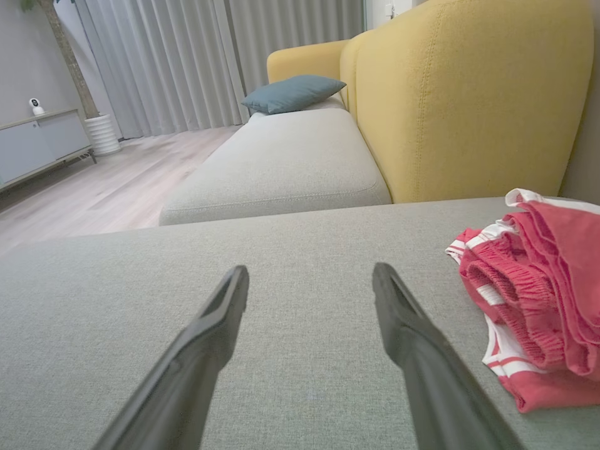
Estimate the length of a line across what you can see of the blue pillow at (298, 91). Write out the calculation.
True span ≈ 52.6 cm
Edge pixels: (249, 107), (337, 80)
Span in pixels = √((337 − 249)² + (107 − 80)²) = 92 px
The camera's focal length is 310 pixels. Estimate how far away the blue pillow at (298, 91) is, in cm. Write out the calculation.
Distance = focal length × true span ÷ span in pixels = 310 × 52.6 ÷ 92 = 177.2 cm
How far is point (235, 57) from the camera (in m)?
3.311
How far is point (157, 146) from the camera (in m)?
3.172
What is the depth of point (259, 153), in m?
0.890
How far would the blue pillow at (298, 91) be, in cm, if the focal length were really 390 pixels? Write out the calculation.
Distance = focal length × true span ÷ span in pixels = 390 × 52.6 ÷ 92 = 223.0 cm
